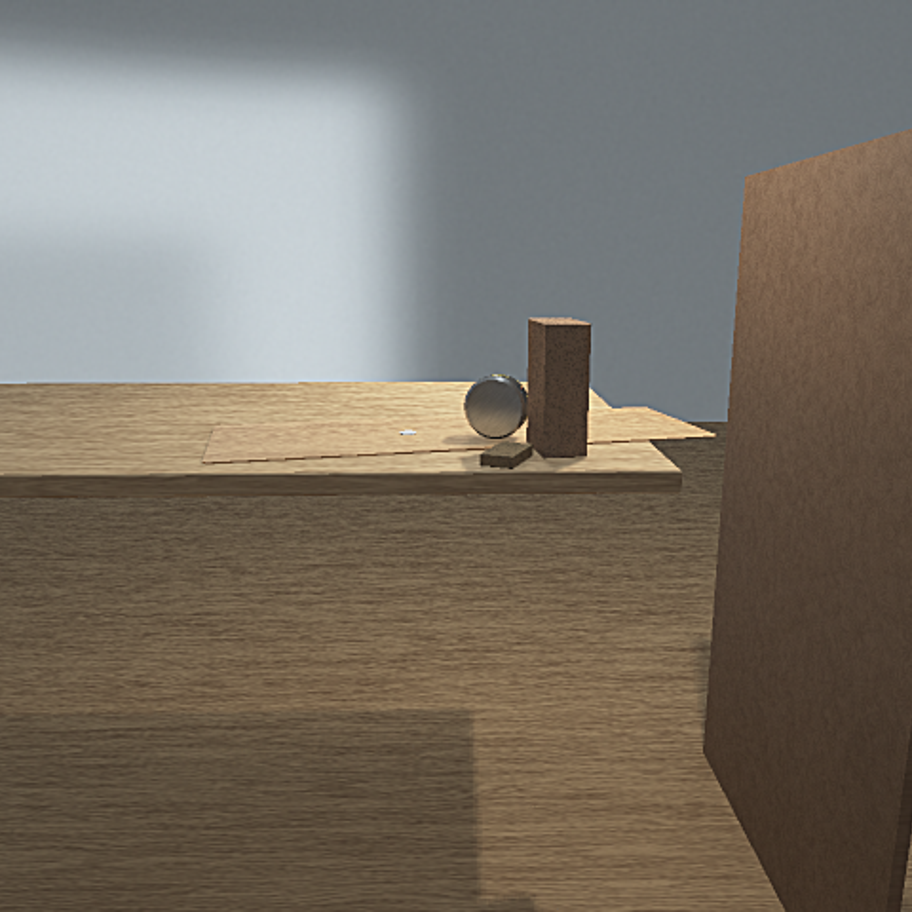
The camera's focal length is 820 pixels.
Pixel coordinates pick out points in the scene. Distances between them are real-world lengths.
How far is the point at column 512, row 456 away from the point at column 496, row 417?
~5.9 inches
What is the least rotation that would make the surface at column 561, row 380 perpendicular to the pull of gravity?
~90 deg
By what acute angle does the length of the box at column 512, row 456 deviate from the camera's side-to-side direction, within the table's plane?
~66 deg
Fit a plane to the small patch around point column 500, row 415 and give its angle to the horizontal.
~90 deg
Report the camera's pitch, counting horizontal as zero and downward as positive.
~13 deg
